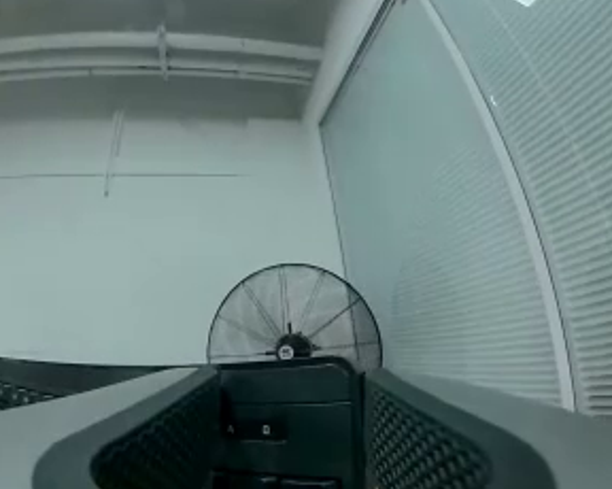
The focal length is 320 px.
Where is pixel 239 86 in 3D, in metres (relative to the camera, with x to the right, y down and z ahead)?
(-0.494, -1.156, 2.150)

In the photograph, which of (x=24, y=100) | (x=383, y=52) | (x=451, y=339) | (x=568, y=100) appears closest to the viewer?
(x=568, y=100)

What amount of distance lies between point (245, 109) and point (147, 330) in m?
1.543

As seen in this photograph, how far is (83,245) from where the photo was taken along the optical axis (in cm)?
153.3

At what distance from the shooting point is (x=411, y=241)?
3.770 ft

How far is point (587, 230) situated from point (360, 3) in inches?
54.20

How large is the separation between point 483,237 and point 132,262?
1603 millimetres

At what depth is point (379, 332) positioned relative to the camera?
128.0cm

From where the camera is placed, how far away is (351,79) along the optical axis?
4.846 feet

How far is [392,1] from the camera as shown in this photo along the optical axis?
107.7cm

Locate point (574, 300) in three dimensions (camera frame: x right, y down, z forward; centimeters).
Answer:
(57.6, 13.5, 57.9)

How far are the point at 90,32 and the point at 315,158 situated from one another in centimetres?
149.5

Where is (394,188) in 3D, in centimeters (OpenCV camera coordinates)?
(34.8, -21.7, 122.3)

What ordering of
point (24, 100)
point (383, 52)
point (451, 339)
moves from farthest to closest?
point (24, 100) > point (383, 52) > point (451, 339)

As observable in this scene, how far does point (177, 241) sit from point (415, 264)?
1231 millimetres

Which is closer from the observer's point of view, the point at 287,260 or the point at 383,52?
the point at 383,52

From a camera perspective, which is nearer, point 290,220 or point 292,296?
point 292,296

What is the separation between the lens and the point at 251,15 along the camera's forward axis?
1934 mm

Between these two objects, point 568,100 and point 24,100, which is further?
point 24,100

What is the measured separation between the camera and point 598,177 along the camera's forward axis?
509 millimetres

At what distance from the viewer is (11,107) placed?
62.16 inches

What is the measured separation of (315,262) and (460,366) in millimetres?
1002

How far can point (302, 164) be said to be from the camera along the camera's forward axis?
79.56 inches
